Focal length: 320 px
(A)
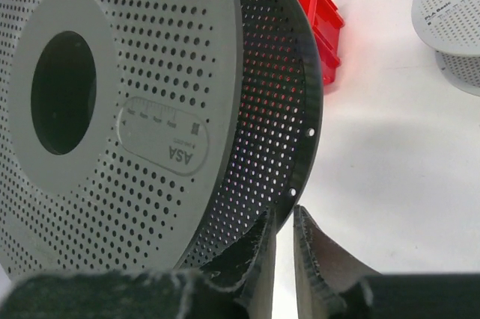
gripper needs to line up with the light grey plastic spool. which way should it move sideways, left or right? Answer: right
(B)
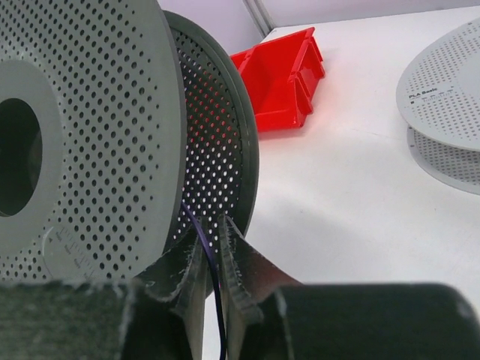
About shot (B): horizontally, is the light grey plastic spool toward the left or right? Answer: left
